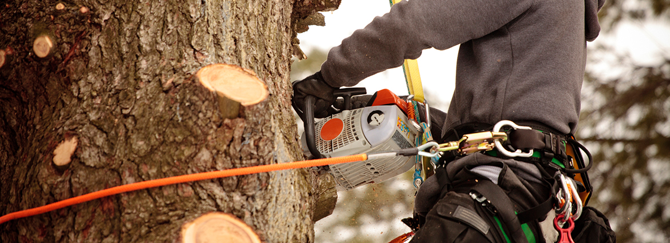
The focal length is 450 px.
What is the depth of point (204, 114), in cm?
94.1
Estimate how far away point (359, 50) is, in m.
1.36
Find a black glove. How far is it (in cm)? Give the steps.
Location: (315, 91)
Edge pixels: (295, 81), (330, 105)
Apparent span = sqrt((330 - 295)^2 + (105 - 81)^2) = 42 px
Actual span: about 14.4 cm
Depth = focal length * actual span / apparent span = 450 * 14.4 / 42 = 154.3 cm
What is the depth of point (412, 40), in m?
1.28
